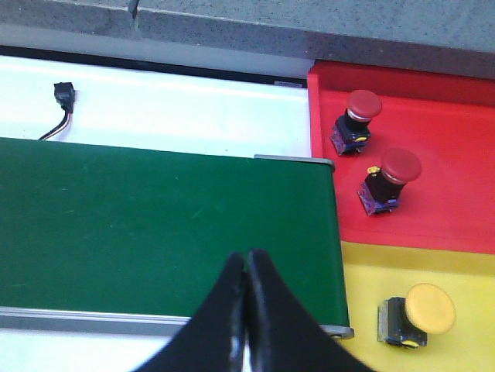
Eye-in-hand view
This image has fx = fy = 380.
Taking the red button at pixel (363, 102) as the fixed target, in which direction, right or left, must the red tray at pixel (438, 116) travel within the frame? Left.
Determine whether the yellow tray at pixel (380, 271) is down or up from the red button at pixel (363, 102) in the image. Down.
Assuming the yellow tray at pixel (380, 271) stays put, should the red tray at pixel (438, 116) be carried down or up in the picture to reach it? Down.
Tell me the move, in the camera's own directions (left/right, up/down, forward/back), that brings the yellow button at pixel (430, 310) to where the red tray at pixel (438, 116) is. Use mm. Right: 114 mm / up: 179 mm / forward: 214 mm.
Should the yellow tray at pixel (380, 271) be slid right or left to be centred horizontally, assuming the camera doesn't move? Left.
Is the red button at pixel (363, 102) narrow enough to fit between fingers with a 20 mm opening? No.
